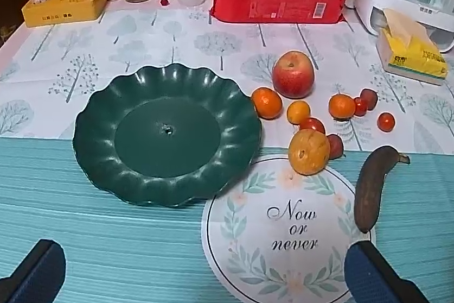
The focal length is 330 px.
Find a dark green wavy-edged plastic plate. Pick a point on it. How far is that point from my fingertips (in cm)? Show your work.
Where the fingertips would meet: pixel (200, 236), depth ≈ 13.1 cm
Dark green wavy-edged plastic plate: pixel (171, 134), depth ≈ 43.8 cm
Forward = object depth − fingertip depth = 43.8 − 13.1 = 30.7 cm
Right of the fingertips ≈ -3.9 cm
Down from the fingertips ≈ -5.4 cm
Total distance = √(forward² + right² + down²) = √(30.7² + (-3.9)² + (-5.4)²) = 31.4 cm
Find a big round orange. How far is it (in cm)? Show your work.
Position in the image: (267, 102)
Edge pixels: (262, 87), (274, 118)
Size in pixels = √((274 − 262)² + (118 − 87)²) = 33 px
Actual size ≈ 4.5 cm
Depth = focal length × actual size / size in pixels = 330 × 4.5 / 33 = 45.0 cm
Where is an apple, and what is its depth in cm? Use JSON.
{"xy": [294, 70], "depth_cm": 46.2}
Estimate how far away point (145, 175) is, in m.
0.397
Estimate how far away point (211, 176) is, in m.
0.384
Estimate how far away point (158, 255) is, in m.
0.337
